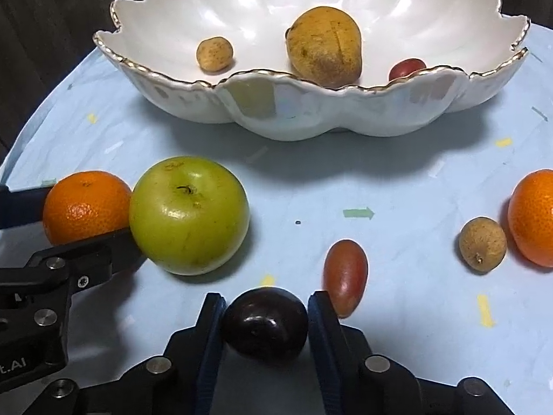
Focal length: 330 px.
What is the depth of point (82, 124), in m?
0.22
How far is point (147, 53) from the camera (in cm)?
19.4
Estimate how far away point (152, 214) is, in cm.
11.3
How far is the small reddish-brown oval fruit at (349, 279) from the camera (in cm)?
13.0
